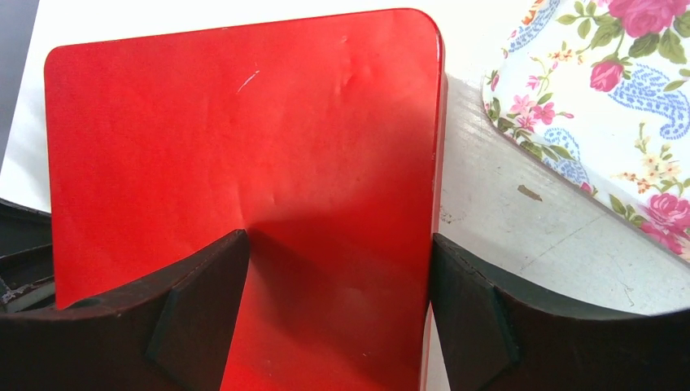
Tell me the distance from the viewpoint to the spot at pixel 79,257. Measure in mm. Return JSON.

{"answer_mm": 180}

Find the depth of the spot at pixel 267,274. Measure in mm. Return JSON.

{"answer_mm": 146}

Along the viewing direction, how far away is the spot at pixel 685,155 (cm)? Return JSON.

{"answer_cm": 14.8}

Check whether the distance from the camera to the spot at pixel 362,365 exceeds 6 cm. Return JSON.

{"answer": true}

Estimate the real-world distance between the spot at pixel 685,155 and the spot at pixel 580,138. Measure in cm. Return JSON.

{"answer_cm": 3.9}

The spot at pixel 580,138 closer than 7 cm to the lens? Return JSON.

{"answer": false}

